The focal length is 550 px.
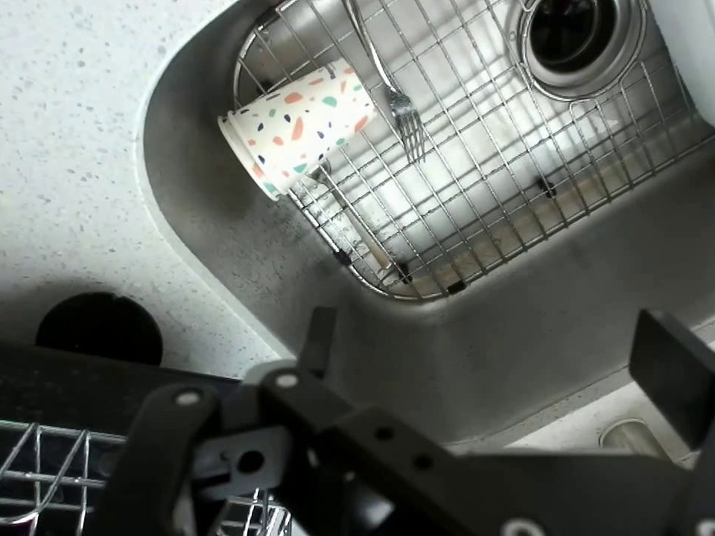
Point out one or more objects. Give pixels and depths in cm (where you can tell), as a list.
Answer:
- sink [558,290]: 57.1 cm
- fork [401,112]: 53.8 cm
- counter [15,150]: 31.8 cm
- paper-looking cup [301,129]
- dish rack [0,474]: 29.5 cm

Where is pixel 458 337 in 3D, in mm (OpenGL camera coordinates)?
(114, -79, -610)

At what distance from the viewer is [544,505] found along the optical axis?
79 millimetres

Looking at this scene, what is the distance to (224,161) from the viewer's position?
506 mm

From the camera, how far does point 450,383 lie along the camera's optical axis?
0.56 m

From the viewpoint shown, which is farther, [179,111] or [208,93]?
[208,93]

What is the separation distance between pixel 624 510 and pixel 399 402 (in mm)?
466

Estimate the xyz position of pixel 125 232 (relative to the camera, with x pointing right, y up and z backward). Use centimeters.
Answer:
(-14.4, 2.2, -34.8)

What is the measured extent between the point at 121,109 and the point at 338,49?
10.19 inches

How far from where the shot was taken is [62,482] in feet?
1.00

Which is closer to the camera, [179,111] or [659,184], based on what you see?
[179,111]

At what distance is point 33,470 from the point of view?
317mm

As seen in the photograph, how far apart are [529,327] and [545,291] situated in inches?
1.92

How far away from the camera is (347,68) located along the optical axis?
1.642 ft

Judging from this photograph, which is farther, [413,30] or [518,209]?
[518,209]

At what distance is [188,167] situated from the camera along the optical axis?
0.43 meters

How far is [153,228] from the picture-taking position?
13.71 inches

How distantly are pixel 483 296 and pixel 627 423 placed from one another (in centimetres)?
21.3
